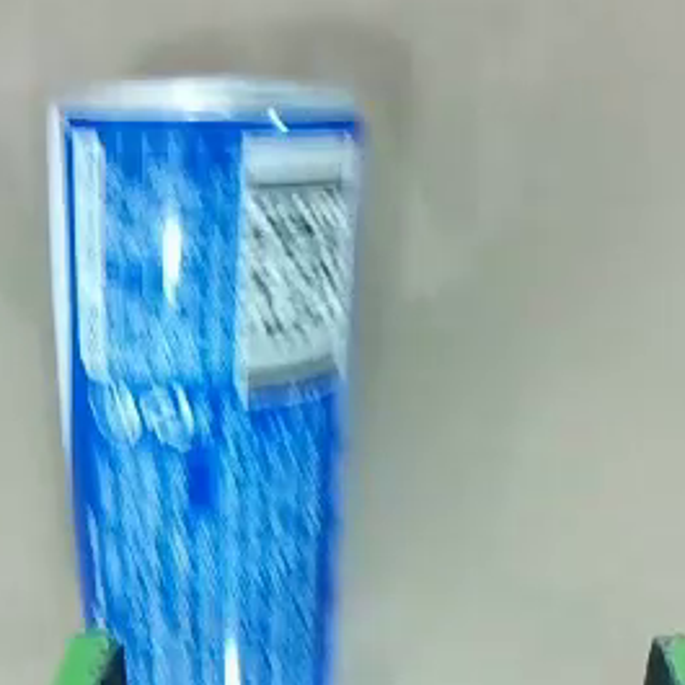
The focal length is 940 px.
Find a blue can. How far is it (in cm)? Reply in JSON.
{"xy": [205, 422], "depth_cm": 15.5}
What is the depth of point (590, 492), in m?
0.232
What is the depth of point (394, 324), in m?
0.204
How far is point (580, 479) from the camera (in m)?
0.230
